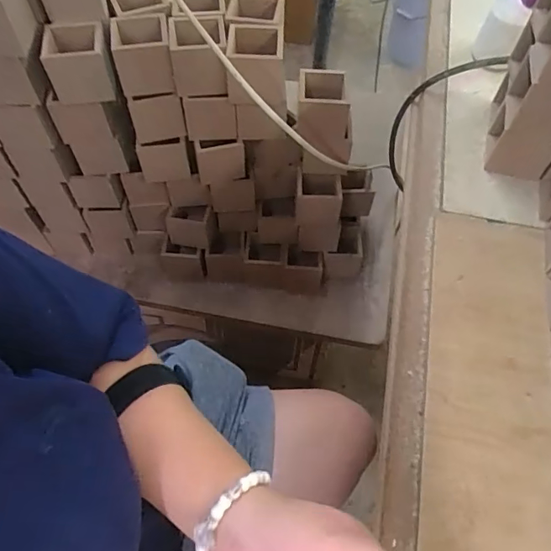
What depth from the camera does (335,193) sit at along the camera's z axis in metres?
0.653

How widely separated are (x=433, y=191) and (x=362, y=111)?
542 millimetres

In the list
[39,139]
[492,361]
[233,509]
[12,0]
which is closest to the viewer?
[233,509]

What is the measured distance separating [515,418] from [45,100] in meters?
0.590

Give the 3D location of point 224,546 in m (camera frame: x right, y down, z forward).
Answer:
(-0.029, 0.153, 0.271)

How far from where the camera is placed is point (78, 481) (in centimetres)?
24.2

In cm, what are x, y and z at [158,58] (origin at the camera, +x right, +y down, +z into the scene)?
(-13.0, -24.2, 53.4)

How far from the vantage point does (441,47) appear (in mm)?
684

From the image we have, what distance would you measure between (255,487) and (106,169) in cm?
50.6

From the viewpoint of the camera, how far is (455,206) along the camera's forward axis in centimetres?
53.2

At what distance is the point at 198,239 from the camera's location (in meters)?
0.725

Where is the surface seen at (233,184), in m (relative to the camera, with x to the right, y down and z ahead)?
(-0.058, -0.125, 0.657)

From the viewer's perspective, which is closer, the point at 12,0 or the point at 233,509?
the point at 233,509

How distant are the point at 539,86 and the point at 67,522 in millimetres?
516

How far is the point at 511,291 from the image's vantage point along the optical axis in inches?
18.87

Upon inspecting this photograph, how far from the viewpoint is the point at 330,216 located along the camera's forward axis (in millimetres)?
671

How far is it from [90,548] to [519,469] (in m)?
0.331

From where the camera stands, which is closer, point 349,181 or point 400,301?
point 400,301

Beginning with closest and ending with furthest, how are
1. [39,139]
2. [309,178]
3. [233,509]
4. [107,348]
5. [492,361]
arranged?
[233,509] → [107,348] → [492,361] → [39,139] → [309,178]

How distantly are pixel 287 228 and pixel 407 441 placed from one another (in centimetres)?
38.2

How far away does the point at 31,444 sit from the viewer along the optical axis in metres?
0.218

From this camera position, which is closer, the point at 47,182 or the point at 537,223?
the point at 537,223

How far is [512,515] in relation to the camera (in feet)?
1.234
